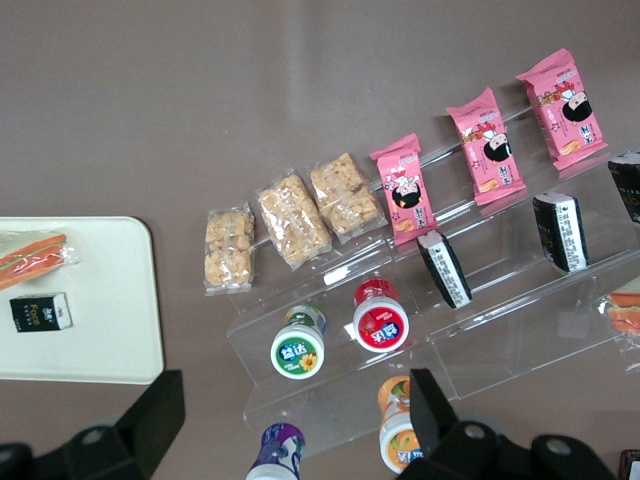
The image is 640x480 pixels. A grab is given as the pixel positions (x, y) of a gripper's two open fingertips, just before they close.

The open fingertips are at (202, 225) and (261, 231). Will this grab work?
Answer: Yes

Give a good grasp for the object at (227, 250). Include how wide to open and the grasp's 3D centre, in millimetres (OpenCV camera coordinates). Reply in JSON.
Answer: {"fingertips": [[202, 252], [262, 248]], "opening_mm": 86, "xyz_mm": [-127, 14, 533]}

